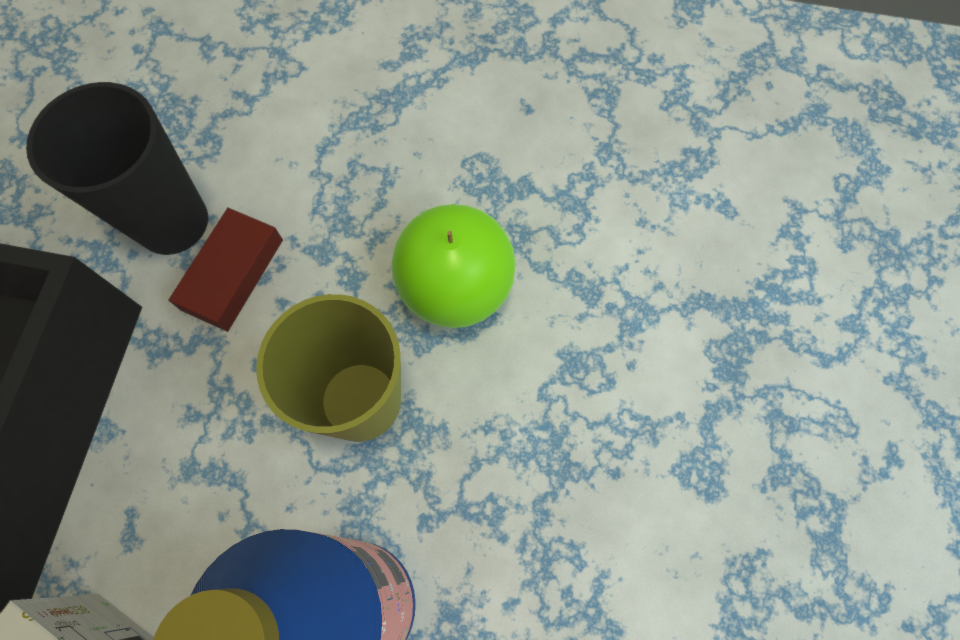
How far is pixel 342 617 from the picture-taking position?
0.227 m

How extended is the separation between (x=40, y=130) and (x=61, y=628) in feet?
0.815

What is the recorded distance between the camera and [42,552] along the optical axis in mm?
380

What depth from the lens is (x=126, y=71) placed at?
0.493m

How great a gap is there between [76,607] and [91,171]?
0.238 meters

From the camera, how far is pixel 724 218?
44.8 cm

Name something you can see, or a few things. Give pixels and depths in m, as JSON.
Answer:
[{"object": "cup", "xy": [332, 368], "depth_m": 0.404}]

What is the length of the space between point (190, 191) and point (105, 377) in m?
0.120

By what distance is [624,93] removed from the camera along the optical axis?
48.1 cm

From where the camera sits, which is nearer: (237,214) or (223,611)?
(223,611)

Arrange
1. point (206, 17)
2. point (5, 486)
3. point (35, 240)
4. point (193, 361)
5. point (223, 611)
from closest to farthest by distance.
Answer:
point (223, 611), point (5, 486), point (193, 361), point (35, 240), point (206, 17)

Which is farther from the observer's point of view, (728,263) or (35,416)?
(728,263)

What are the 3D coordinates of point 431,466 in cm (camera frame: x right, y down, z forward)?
(-2.8, 8.4, 39.8)

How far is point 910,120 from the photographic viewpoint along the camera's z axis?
0.470m

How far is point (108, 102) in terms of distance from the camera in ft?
1.253

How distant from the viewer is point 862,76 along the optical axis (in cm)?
48.2

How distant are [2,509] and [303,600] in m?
0.221

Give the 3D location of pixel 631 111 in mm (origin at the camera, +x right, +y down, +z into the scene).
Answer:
(104, -143, 476)
